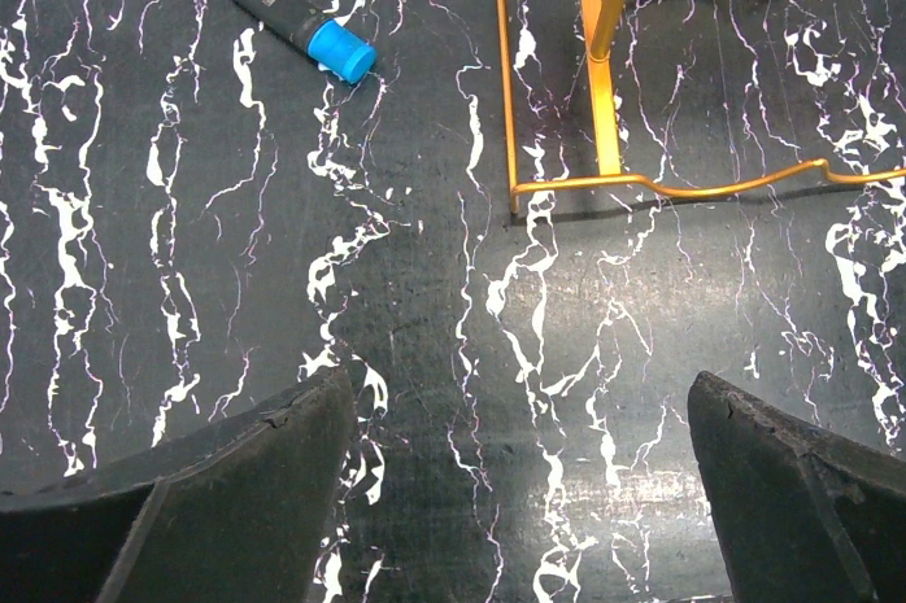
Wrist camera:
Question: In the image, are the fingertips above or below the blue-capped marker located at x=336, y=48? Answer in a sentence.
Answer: The fingertips appear below the blue-capped marker located at x=336, y=48 in the image.

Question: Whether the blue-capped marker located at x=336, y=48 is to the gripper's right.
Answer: no

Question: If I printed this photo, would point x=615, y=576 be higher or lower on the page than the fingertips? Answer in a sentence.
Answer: Point x=615, y=576 is lower in the photo.

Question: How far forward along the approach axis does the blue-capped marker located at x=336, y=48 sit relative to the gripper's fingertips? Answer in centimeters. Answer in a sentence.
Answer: Measured along the approach axis, the fingertips are short of the blue-capped marker located at x=336, y=48 by 25.8 centimeters.

